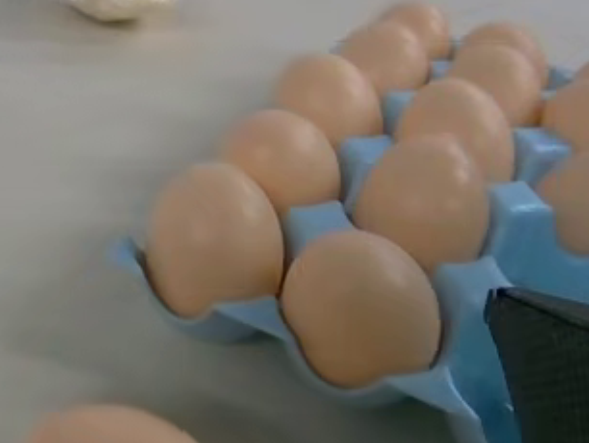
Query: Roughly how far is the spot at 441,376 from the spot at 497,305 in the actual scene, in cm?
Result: 7.8 centimeters.
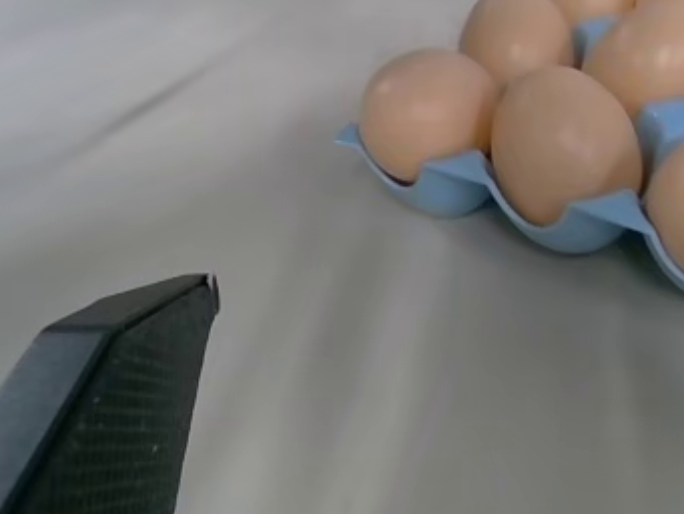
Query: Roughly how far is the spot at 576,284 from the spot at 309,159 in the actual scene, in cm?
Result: 12.0 centimeters.
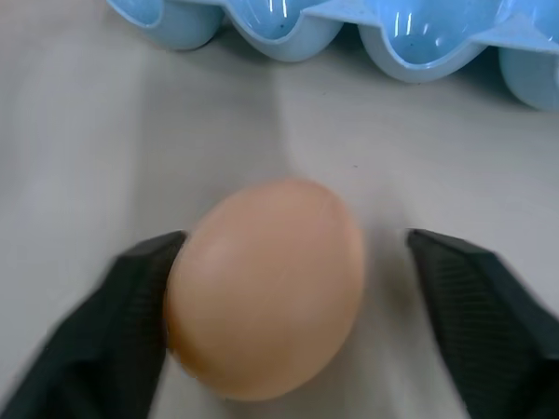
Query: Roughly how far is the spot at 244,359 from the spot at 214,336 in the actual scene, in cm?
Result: 0.7 centimeters.
